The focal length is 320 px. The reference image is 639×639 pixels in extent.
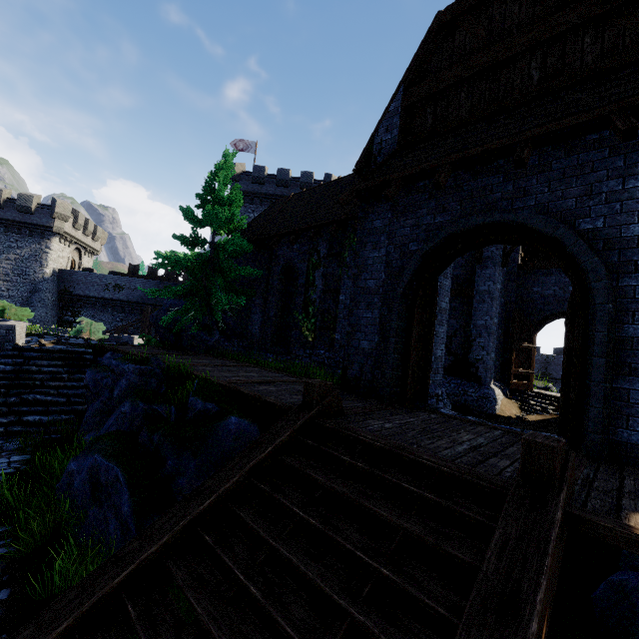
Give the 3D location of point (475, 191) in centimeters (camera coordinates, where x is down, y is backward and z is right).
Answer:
(-254, -632, 309)

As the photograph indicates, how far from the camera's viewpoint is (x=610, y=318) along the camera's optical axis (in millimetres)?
4551

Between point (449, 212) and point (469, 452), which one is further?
point (449, 212)

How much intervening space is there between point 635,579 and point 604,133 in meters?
5.91

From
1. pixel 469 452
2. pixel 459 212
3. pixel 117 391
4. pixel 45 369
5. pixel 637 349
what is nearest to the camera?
pixel 469 452

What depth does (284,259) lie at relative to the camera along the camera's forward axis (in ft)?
50.1

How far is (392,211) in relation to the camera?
762 cm

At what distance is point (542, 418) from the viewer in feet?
42.4

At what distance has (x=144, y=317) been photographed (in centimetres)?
3198

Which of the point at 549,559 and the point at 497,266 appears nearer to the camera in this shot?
the point at 549,559

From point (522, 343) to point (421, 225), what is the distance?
35.6 ft

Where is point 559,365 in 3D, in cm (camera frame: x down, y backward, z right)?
(520, -3581, 2692)

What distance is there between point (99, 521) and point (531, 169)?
878 centimetres

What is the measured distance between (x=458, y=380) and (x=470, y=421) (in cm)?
870

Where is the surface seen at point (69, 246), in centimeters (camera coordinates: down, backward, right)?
(-815, -3547, -2777)

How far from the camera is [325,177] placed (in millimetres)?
34031

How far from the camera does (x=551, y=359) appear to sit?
119ft

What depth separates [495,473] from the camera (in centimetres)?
349

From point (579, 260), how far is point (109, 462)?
754 cm

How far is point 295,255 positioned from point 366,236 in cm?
715

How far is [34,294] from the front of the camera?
1261 inches

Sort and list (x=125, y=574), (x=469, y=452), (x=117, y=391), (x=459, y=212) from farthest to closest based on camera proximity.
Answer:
(x=117, y=391) > (x=459, y=212) > (x=469, y=452) > (x=125, y=574)
